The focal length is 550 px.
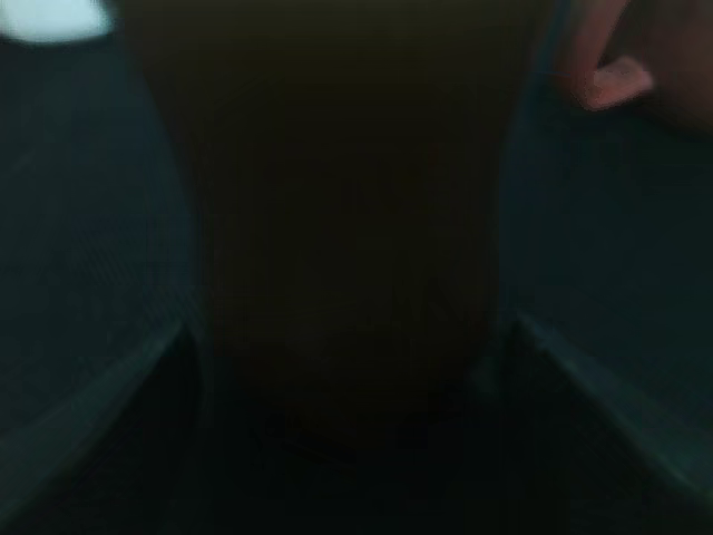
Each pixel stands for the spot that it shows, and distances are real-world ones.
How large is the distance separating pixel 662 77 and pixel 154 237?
5.86 inches

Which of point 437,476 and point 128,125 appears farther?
point 128,125

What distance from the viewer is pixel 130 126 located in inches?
6.89

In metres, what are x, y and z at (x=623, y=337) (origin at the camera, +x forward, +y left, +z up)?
(0.125, -0.060, -0.020)

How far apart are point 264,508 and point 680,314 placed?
3.99 inches

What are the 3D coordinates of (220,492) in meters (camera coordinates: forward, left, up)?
(0.110, 0.028, -0.049)

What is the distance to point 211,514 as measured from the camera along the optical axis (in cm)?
10.7

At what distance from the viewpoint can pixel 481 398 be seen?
0.119m

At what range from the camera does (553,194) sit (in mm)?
151

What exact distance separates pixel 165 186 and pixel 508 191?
0.098m

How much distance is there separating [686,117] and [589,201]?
4.0 centimetres

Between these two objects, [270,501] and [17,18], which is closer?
[270,501]

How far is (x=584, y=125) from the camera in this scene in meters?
0.166

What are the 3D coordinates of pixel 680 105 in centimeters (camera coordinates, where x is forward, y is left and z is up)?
(15.7, -9.1, 4.0)

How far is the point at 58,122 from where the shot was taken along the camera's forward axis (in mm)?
177

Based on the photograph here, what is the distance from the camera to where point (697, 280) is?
13.3cm

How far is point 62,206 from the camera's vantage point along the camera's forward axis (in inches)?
6.14

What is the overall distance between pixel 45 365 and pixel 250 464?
5.5cm

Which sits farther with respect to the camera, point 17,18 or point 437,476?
point 17,18

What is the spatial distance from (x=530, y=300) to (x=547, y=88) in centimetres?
8.1

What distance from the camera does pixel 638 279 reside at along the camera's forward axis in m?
0.134
